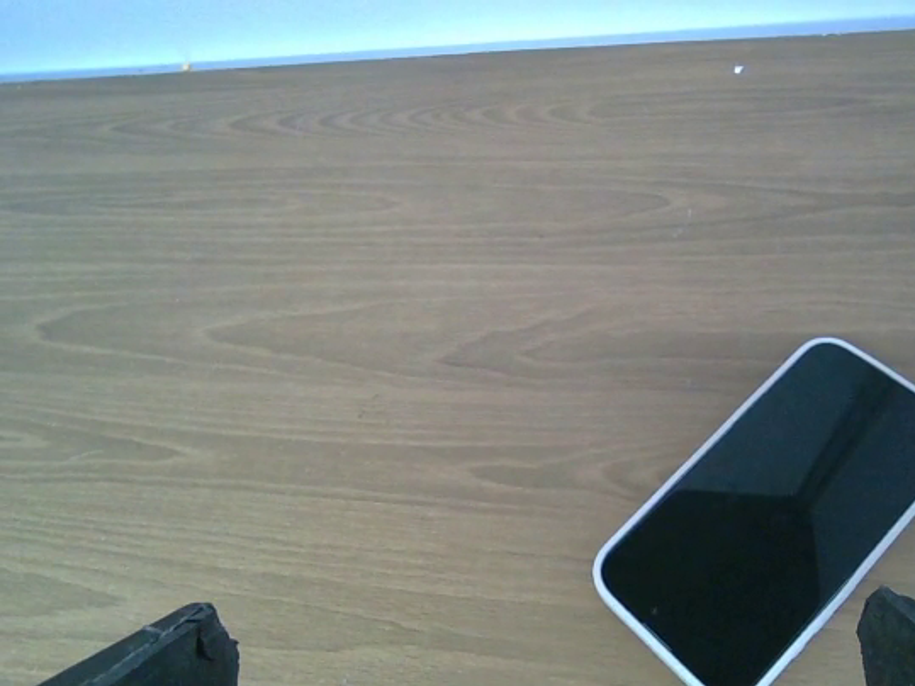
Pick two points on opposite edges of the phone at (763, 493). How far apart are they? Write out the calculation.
True span ≈ 7.6 cm
Edges: (708, 441), (857, 583)
Span in pixels = √((857 - 708)² + (583 - 441)²) = 206 px
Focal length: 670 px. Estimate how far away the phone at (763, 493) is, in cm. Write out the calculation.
Distance from the camera = focal length · true span / span in pixels = 670 · 7.6 / 206 = 24.7 cm
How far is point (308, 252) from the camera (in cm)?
37.3
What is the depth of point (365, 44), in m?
0.48
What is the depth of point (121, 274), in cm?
38.7
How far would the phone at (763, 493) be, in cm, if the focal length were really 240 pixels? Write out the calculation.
Distance from the camera = focal length · true span / span in pixels = 240 · 7.6 / 206 = 8.9 cm
